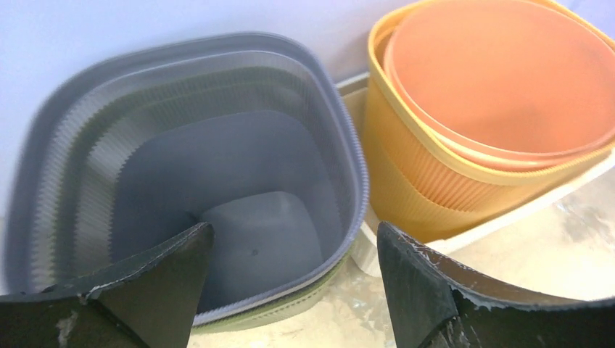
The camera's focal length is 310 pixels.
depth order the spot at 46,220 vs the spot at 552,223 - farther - the spot at 552,223
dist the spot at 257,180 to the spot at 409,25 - 0.301 m
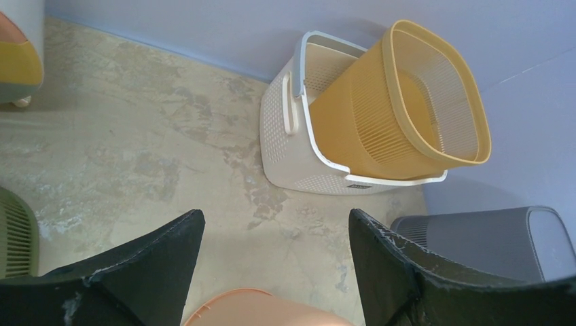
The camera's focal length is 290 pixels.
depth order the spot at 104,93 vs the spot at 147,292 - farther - the spot at 104,93
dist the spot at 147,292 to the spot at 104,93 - 0.516 m
